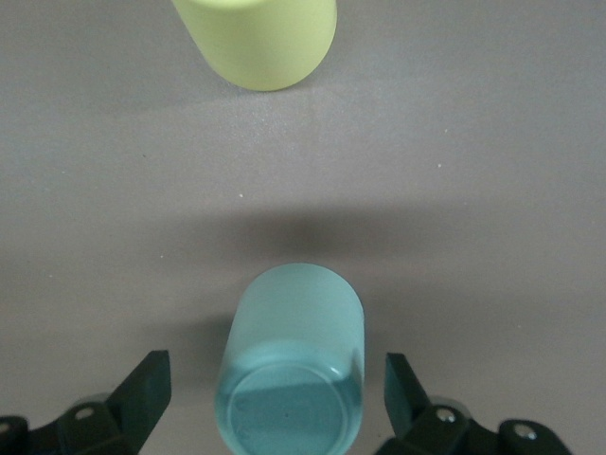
1. Distance of the spot at [244, 235] from the lens? Use a full sentence.
The camera is separated from the spot at [244, 235] by 0.207 m.
2. Estimate the true distance between the spot at [434, 206] and the spot at [277, 407]. Use a full sentence.
The 3D distance between the spot at [434, 206] and the spot at [277, 407] comes to 0.133 m.
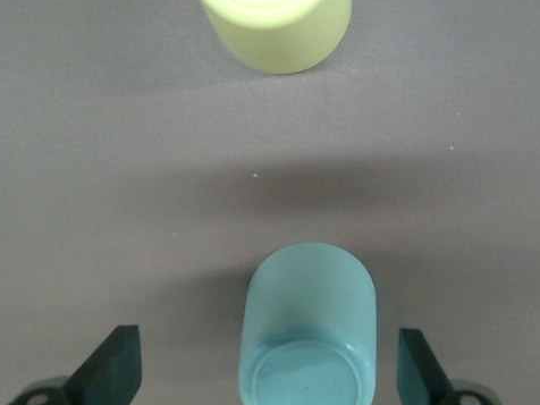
3. Distance of the spot at [519, 327] from the lens? Use a full sentence.
The camera is separated from the spot at [519, 327] by 0.249 m.
4. Estimate the true distance between the spot at [27, 155] and the spot at [217, 69]. Use a full sentence.
The 3D distance between the spot at [27, 155] and the spot at [217, 69] comes to 0.121 m.
